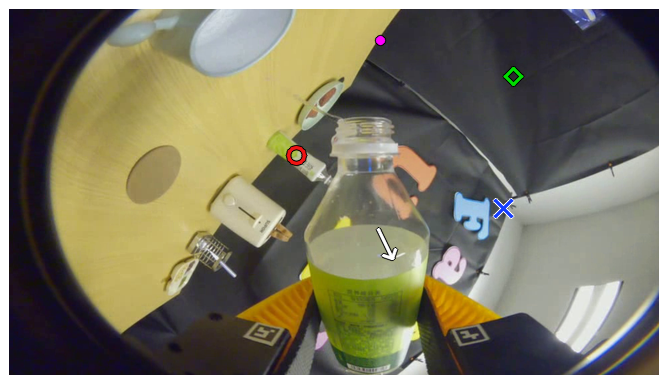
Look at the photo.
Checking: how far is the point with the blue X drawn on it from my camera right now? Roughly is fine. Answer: 115 cm
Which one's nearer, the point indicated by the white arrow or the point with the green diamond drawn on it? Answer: the point indicated by the white arrow
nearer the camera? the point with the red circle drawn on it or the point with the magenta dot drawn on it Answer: the point with the red circle drawn on it
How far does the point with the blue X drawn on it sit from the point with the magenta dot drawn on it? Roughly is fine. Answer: 144 cm
